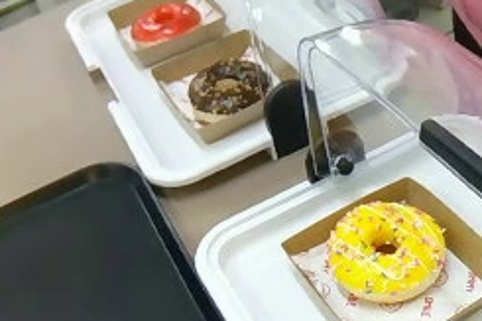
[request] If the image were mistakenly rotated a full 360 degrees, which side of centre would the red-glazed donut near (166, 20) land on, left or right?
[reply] left
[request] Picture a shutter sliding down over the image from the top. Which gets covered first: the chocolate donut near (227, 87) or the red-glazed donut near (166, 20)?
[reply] the red-glazed donut
